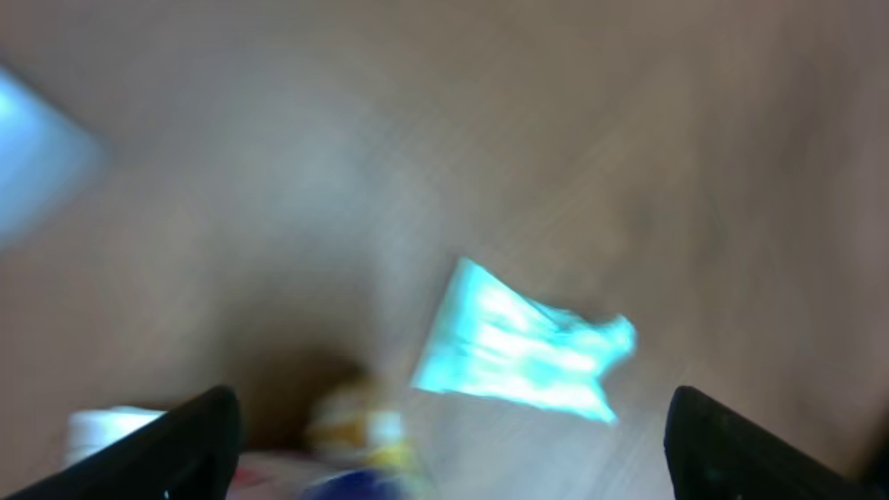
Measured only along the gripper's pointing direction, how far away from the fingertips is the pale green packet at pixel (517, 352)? It's 15.0 centimetres.
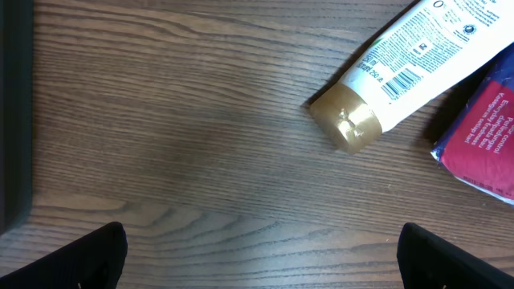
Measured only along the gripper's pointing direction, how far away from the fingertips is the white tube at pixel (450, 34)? It's 11.3 centimetres.
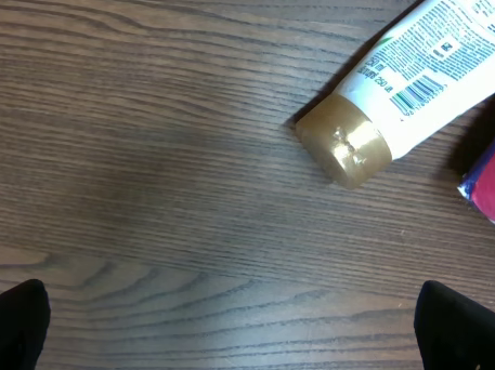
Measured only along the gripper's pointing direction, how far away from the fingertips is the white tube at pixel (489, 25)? It's 11.6 centimetres.
